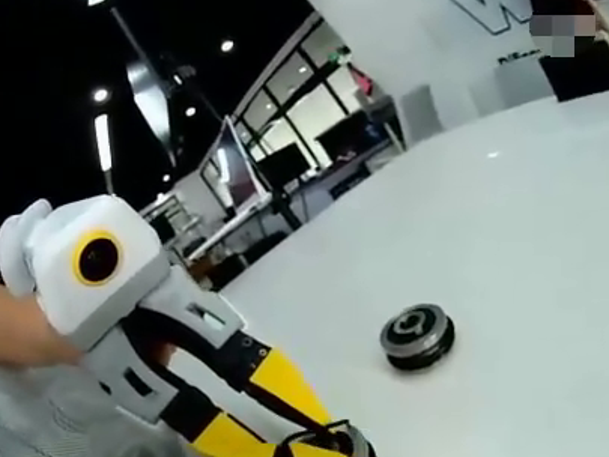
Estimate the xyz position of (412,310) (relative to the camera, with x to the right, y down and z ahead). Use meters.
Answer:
(0.067, 0.048, 0.183)

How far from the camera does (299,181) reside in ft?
9.202

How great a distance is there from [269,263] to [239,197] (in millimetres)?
397

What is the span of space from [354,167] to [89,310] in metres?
2.276

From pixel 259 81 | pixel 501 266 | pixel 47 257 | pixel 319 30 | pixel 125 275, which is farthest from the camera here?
pixel 259 81

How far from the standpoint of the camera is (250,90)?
12.912 ft

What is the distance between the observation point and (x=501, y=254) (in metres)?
0.212

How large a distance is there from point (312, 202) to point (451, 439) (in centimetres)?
214.6

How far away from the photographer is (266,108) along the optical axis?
4.186m

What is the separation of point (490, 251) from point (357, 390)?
6.03 inches

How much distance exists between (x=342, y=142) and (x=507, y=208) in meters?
2.960

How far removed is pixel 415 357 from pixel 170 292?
0.141m

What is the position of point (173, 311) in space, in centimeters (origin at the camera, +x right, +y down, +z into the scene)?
(-7.1, 4.4, 15.8)

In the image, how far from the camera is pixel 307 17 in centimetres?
284.1

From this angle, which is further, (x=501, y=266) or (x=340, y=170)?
(x=340, y=170)

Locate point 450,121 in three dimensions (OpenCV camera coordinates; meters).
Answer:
(1.166, -0.903, 2.287)

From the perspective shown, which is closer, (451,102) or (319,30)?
(451,102)

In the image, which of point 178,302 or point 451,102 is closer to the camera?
point 178,302

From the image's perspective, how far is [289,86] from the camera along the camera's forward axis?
12.399 ft

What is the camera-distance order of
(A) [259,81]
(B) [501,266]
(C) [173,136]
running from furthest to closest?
(A) [259,81]
(C) [173,136]
(B) [501,266]

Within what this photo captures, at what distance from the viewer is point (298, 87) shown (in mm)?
3702

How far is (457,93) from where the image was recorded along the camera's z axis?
2.145 metres

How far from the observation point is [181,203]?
14.091 feet
